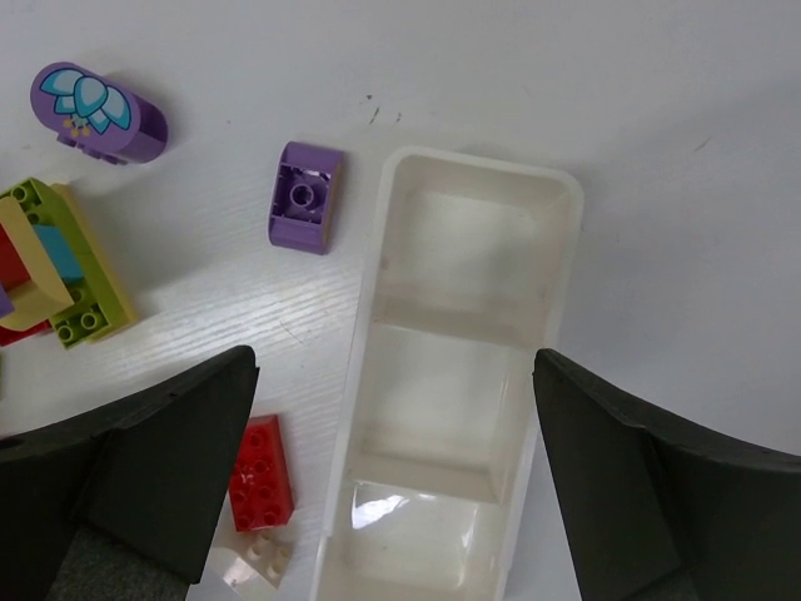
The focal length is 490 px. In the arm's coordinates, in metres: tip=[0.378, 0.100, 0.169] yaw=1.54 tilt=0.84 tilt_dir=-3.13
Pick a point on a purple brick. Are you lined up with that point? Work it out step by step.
Purple brick: at (306, 197)
Spot straight below the gripper: (415, 322)
Gap right in the picture: about -0.063 m
Gap up in the picture: about 0.073 m
Picture right, in the arm's axes = (cos(yaw), sin(yaw)) = (cos(1.54), sin(1.54)) = (0.031, 1.000)
Picture up, in the arm's axes = (-sin(yaw), cos(yaw)) = (-1.000, 0.031)
Move = gap right * picture right + gap up * picture up = -0.063 * (0.031, 1.000) + 0.073 * (-1.000, 0.031) = (-0.075, -0.061) m
Target = tip + move = (0.378, 0.100) + (-0.075, -0.061) = (0.303, 0.039) m
Length of the move = sqrt((-0.075)^2 + (-0.061)^2) = 0.097 m
Lined up (within 0.02 m)? 0.097 >= 0.02, so no
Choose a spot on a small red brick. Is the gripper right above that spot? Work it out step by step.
Small red brick: at (263, 470)
Spot straight below the gripper: (415, 322)
Gap right in the picture: about -0.090 m
Gap up in the picture: about -0.088 m
Picture right, in the arm's axes = (cos(yaw), sin(yaw)) = (cos(1.54), sin(1.54)) = (0.031, 1.000)
Picture up, in the arm's axes = (-sin(yaw), cos(yaw)) = (-1.000, 0.031)
Move = gap right * picture right + gap up * picture up = -0.090 * (0.031, 1.000) + (-0.088) * (-1.000, 0.031) = (0.085, -0.093) m
Target = tip + move = (0.378, 0.100) + (0.085, -0.093) = (0.463, 0.007) m
Length of the move = sqrt(0.085^2 + (-0.093)^2) = 0.126 m
Lined up (within 0.02 m)? 0.126 >= 0.02, so no
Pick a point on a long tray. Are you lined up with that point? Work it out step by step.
Long tray: at (482, 169)
Spot straight below the gripper: (415, 322)
Gap right in the picture: about 0.035 m
Gap up in the picture: about 0.079 m
Picture right, in the arm's axes = (cos(yaw), sin(yaw)) = (cos(1.54), sin(1.54)) = (0.031, 1.000)
Picture up, in the arm's axes = (-sin(yaw), cos(yaw)) = (-1.000, 0.031)
Move = gap right * picture right + gap up * picture up = 0.035 * (0.031, 1.000) + 0.079 * (-1.000, 0.031) = (-0.078, 0.037) m
Target = tip + move = (0.378, 0.100) + (-0.078, 0.037) = (0.300, 0.137) m
Length of the move = sqrt((-0.078)^2 + 0.037^2) = 0.086 m
Lined up (within 0.02 m)? 0.086 >= 0.02, so no
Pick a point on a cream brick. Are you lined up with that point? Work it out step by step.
Cream brick: at (250, 557)
Spot straight below the gripper: (415, 322)
Gap right in the picture: about -0.096 m
Gap up in the picture: about -0.138 m
Picture right, in the arm's axes = (cos(yaw), sin(yaw)) = (cos(1.54), sin(1.54)) = (0.031, 1.000)
Picture up, in the arm's axes = (-sin(yaw), cos(yaw)) = (-1.000, 0.031)
Move = gap right * picture right + gap up * picture up = -0.096 * (0.031, 1.000) + (-0.138) * (-1.000, 0.031) = (0.135, -0.100) m
Target = tip + move = (0.378, 0.100) + (0.135, -0.100) = (0.513, 0.000) m
Length of the move = sqrt(0.135^2 + (-0.100)^2) = 0.168 m
Lined up (within 0.02 m)? 0.168 >= 0.02, so no
